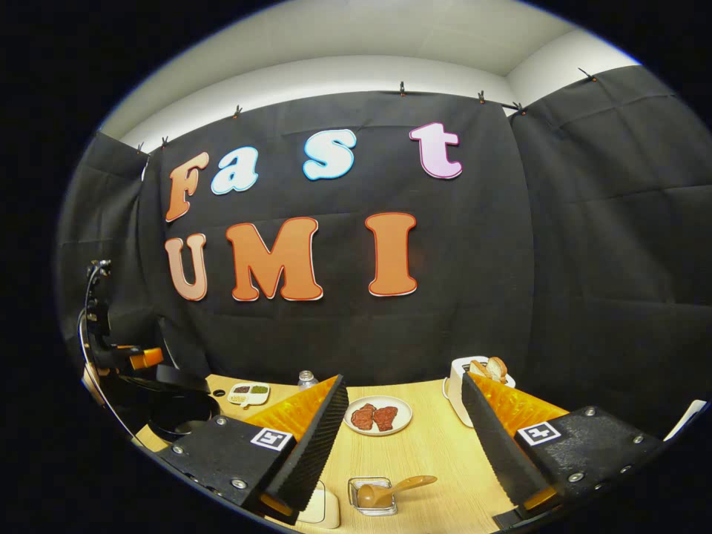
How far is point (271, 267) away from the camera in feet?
2.682

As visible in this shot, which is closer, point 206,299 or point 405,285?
point 405,285

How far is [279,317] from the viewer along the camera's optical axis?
0.837 m

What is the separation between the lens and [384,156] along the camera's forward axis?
76.3 centimetres

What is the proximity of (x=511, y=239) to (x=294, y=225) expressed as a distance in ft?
2.590

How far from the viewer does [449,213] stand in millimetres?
757

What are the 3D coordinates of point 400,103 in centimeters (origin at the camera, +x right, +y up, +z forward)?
(13.9, 76.0, 74.3)

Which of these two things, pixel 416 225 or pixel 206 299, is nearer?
pixel 416 225

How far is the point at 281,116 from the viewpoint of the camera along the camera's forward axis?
0.785 meters

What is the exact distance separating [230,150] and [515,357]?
1583mm

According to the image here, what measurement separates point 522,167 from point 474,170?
241 mm

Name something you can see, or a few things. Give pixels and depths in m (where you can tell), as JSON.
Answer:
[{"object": "table", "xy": [434, 452], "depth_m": 0.376}, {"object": "chopstick holder", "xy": [371, 495]}, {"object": "toaster", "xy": [455, 390], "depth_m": 0.550}]

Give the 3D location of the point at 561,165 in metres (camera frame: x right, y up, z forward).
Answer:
(0.702, 0.436, 0.535)

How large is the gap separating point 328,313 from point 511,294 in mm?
685

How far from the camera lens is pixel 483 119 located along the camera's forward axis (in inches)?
28.28

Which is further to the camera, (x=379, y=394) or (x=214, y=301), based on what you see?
(x=214, y=301)

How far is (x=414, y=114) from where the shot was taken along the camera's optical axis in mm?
742

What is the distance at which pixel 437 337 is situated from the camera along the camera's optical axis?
0.793 m
